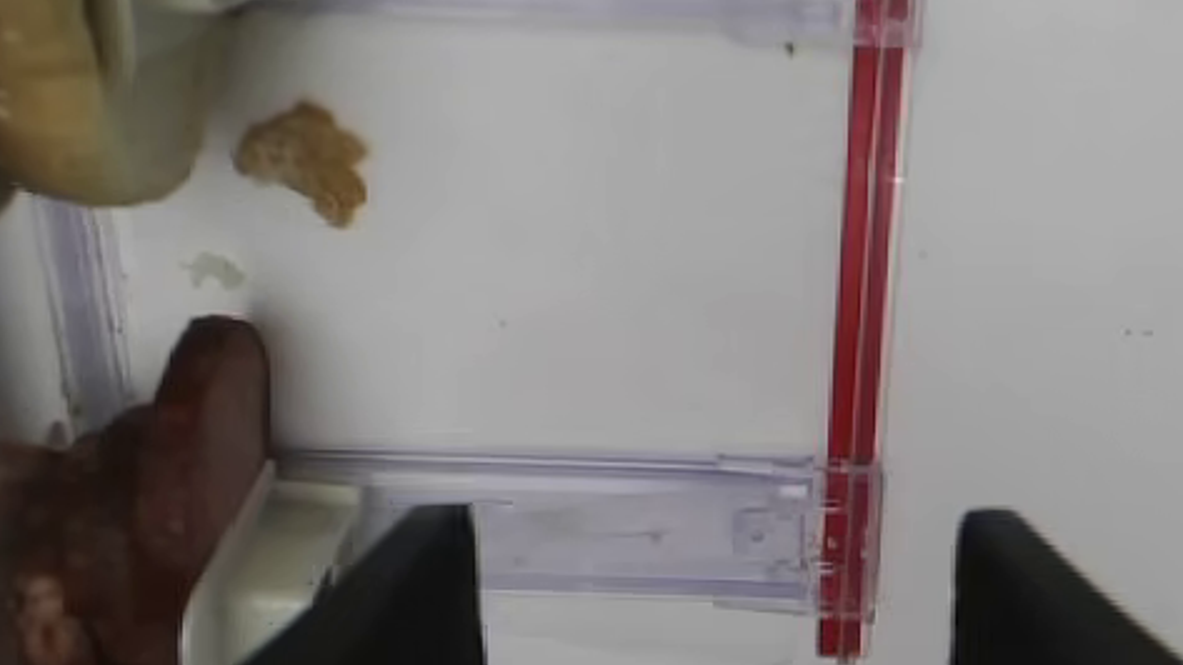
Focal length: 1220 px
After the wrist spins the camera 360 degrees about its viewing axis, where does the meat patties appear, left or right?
left
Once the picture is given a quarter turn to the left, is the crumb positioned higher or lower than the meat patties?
higher
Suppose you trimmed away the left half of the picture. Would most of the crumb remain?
no
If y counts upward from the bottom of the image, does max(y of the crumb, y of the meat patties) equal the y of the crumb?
yes
